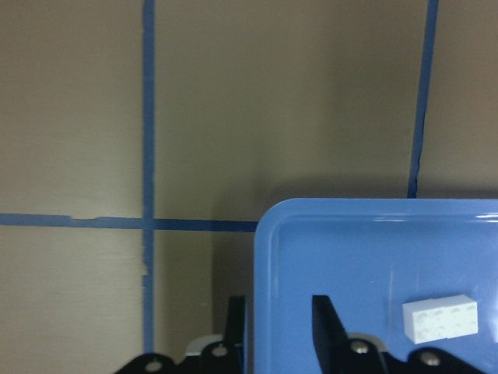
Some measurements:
How wide does the hand have to open to take the white block @ column 431, row 319?
=> Around 1.4 in, I'd say.
From the camera, how far is the white block @ column 431, row 319?
=> 13.1 in or so.
What's the overall length of the white block @ column 431, row 319?
=> It's about 2.7 in long.
